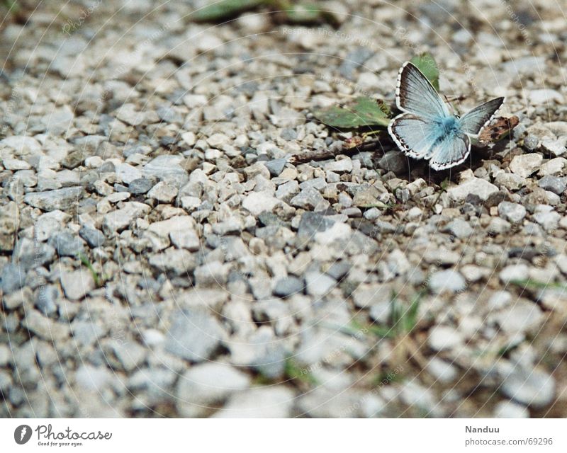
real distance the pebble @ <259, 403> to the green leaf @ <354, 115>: 9.3 centimeters
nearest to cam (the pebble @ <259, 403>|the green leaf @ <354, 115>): the pebble
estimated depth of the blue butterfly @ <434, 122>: 25.2 centimeters
